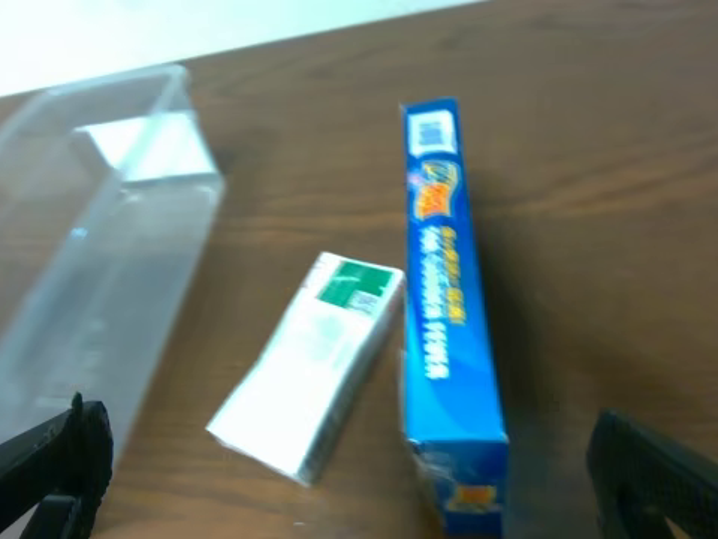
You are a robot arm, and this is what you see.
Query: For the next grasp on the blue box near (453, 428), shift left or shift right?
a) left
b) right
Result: b
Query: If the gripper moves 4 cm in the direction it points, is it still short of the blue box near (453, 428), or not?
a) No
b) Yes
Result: a
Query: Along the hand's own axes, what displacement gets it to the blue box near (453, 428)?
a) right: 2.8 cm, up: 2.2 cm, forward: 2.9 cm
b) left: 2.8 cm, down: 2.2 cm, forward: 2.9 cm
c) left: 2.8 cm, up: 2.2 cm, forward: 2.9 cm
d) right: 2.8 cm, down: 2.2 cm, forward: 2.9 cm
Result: d
